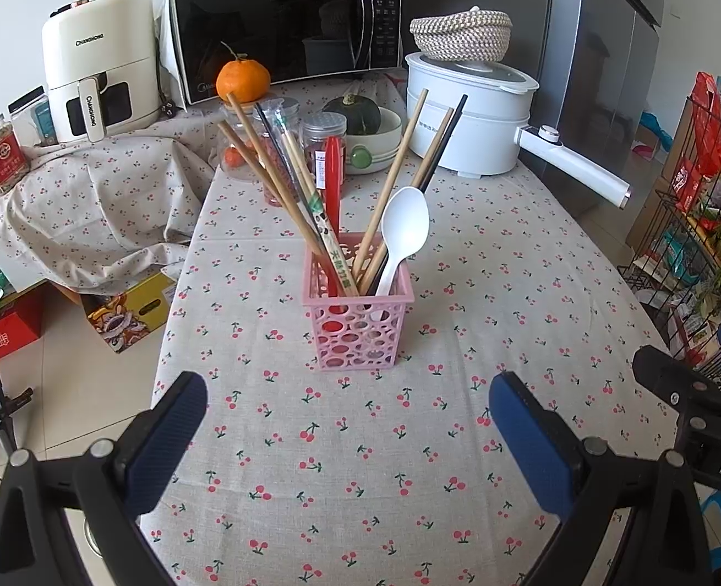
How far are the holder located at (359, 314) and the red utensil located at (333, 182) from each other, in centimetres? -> 9.9cm
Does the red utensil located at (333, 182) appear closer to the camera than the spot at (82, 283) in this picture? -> Yep
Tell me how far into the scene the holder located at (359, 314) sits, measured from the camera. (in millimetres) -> 240mm
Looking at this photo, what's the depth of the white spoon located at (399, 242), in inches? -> 9.6in
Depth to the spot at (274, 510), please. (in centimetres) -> 21.0cm
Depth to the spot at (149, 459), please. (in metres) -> 0.066m
